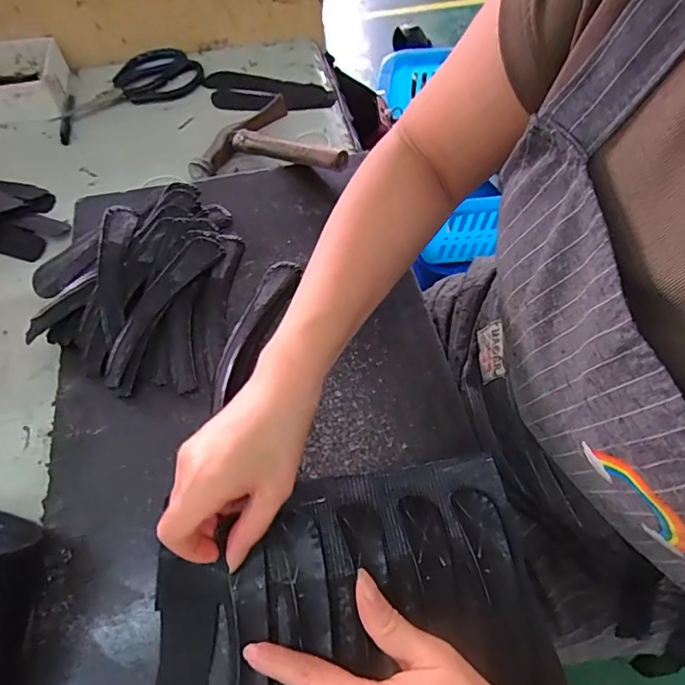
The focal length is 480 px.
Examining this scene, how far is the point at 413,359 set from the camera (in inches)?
15.08

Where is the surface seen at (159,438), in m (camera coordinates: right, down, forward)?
(-0.132, 0.069, 0.348)

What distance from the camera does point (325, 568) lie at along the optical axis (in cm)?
30.2

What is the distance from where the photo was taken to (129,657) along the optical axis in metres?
0.281

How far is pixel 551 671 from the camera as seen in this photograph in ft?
0.917

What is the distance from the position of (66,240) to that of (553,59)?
459 millimetres

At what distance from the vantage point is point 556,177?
23.4 cm

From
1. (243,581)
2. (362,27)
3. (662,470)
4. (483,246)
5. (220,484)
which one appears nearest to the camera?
(662,470)

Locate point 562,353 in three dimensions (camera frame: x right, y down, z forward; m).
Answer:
(0.115, 0.006, 0.253)

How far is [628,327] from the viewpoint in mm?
198

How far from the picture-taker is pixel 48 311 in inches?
15.36

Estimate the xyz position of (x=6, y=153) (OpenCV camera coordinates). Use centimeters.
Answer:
(-37.7, -21.3, 54.4)

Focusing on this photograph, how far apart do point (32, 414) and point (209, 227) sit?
0.698ft

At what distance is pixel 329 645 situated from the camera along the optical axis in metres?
0.283

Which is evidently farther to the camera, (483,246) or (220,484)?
(483,246)

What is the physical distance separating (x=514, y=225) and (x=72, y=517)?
336mm

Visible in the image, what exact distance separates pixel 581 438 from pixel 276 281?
0.849 ft

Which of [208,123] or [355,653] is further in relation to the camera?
[208,123]

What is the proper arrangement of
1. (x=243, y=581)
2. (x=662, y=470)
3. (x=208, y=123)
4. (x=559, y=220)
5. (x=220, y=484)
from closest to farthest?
(x=662, y=470) < (x=559, y=220) < (x=220, y=484) < (x=243, y=581) < (x=208, y=123)

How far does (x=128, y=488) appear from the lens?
0.334m

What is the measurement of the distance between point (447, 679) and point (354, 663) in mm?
64

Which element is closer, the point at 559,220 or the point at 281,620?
the point at 559,220

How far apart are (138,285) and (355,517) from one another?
25.2 centimetres
